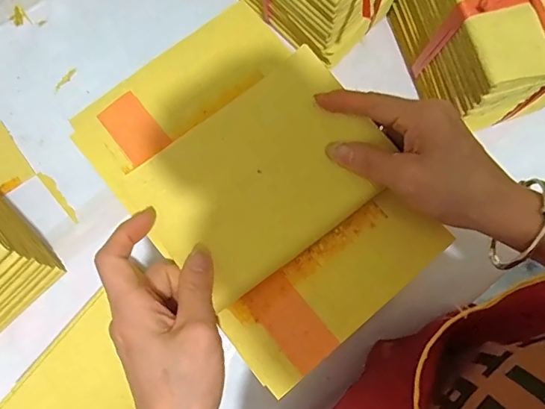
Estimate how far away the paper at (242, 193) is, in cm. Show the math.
Edge pixels: (174, 261), (368, 118)
Real span ≈ 16.3 cm
Span in pixels = √((368 − 174)² + (261 − 118)²) = 241 px
Focal length ≈ 440 px
Depth = focal length × real span ÷ span in pixels = 440 × 16.3 ÷ 241 = 29.8 cm
